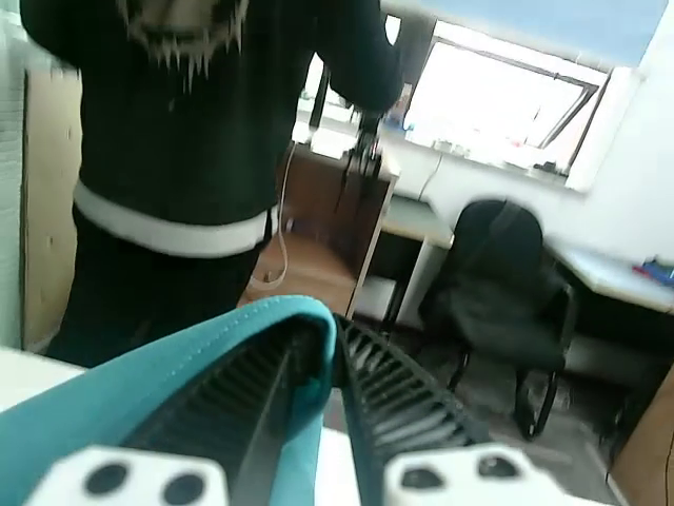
**Question:** Which has the lower depth value, point x=51, y=294 or point x=441, y=207? Tell me briefly.
**Answer:** Going with point x=51, y=294.

**Question:** How far away from the viewer does point x=331, y=140 sit? Tell me briefly.
**Answer:** Estimated at 207 centimetres.

**Question:** Of the two, point x=137, y=75 and point x=522, y=88, which is closest to the camera? Tell me briefly.
**Answer:** Pretty sure it's point x=137, y=75.

**Question:** please estimate depth for point x=625, y=266
Tell me briefly.
**Answer:** Point x=625, y=266 sits about 216 centimetres away.

**Question:** How far is it from point x=331, y=140 over to point x=137, y=75? Tell me briefly.
**Answer:** I get 143 centimetres.

**Question:** how far is it point x=441, y=207 to point x=526, y=54
Tell me briefly.
**Answer:** Best guess: 76 centimetres.

